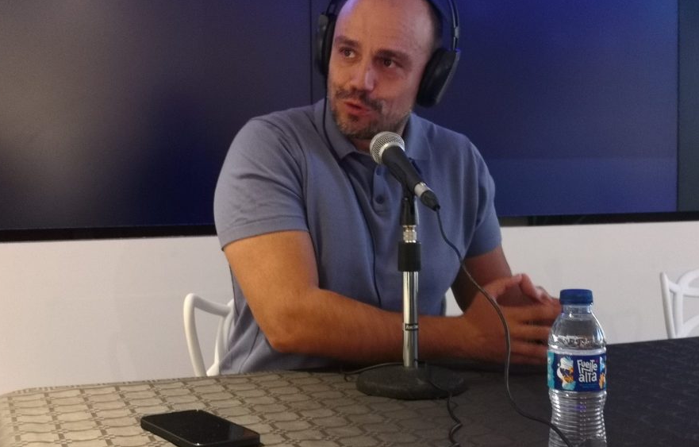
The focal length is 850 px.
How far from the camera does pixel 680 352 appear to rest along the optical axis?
1.50 m

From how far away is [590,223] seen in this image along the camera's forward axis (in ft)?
10.00

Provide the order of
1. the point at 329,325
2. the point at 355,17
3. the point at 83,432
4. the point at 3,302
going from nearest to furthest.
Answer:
the point at 83,432, the point at 329,325, the point at 355,17, the point at 3,302

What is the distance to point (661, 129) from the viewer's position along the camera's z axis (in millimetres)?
3241

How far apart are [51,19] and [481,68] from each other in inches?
55.1

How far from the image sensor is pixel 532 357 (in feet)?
4.26

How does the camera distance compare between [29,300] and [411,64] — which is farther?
[29,300]

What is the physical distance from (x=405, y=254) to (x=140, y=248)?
1.44 metres

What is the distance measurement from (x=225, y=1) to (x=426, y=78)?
1.04 meters

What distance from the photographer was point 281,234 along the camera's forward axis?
1.44m

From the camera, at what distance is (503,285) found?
1.34 metres

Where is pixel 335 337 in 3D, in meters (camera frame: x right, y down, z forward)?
(-0.02, 0.18, 1.33)

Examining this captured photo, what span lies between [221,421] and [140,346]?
1514mm

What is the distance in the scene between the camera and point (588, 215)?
3.07 m

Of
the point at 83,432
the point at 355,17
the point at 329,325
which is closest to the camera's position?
the point at 83,432

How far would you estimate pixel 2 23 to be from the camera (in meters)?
2.30

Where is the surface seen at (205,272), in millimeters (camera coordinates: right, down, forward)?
(-421, 144, 2506)

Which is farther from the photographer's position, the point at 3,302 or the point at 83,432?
the point at 3,302

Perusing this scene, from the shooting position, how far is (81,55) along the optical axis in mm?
2401

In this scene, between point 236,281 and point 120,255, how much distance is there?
958mm

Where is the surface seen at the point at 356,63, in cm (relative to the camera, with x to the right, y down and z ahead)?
(1, -31, 164)

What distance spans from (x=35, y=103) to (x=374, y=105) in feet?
3.79
